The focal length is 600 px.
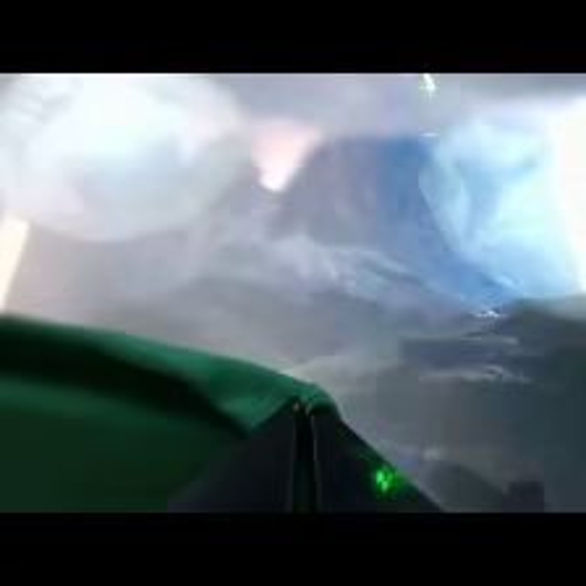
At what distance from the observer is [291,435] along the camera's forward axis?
0.455ft

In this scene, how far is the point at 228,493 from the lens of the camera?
0.11 meters

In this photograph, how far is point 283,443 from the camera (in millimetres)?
133

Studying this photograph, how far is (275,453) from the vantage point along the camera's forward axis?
12.7 cm

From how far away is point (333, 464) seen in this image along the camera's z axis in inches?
4.84

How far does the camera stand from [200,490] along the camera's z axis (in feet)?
0.36

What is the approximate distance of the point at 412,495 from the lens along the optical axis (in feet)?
0.36

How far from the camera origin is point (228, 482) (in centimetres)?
11.4

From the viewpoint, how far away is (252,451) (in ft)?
0.42
